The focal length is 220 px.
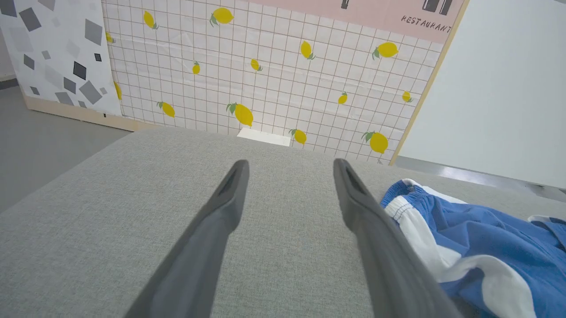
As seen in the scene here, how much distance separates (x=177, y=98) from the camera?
921 millimetres

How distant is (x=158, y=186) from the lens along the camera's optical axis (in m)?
0.28

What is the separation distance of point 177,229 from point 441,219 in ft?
0.87

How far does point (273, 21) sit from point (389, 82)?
476 mm

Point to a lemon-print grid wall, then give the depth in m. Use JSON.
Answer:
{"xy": [265, 66], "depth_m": 0.819}

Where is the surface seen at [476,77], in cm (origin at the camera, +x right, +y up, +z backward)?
(84.4, 31.4, -89.8)

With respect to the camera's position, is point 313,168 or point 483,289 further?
point 313,168

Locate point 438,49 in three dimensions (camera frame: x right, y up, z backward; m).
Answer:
(0.547, 0.352, -0.729)

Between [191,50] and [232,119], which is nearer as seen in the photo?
[191,50]

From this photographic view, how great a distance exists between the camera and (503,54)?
843 millimetres

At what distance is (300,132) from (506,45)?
0.92 metres

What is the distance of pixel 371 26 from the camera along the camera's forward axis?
723 millimetres

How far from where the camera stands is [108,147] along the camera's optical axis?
1.162ft

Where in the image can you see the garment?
(486, 251)

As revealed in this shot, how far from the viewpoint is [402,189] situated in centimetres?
30.6

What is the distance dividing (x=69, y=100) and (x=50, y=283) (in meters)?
1.20

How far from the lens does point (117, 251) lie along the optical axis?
19.7cm

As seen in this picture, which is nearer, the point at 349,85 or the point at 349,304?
the point at 349,304

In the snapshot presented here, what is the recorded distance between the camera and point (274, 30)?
0.76m
